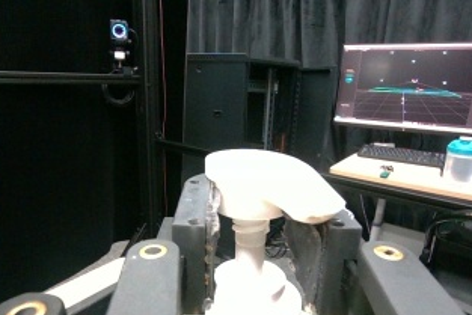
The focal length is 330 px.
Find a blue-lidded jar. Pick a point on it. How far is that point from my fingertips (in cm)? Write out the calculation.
Where the fingertips would meet: at (249, 199), depth ≈ 11.2 cm
Blue-lidded jar: at (460, 159), depth ≈ 101.1 cm
Ahead = object depth − fingertip depth = 101.1 − 11.2 = 89.9 cm
Right of the fingertips ≈ 72.7 cm
Down from the fingertips ≈ -7.4 cm
Distance = √(ahead² + right² + down²) = √(89.9² + 72.7² + (-7.4)²) = 115.9 cm
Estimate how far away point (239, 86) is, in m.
1.591
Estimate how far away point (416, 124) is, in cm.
138.5
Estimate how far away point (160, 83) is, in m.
1.553
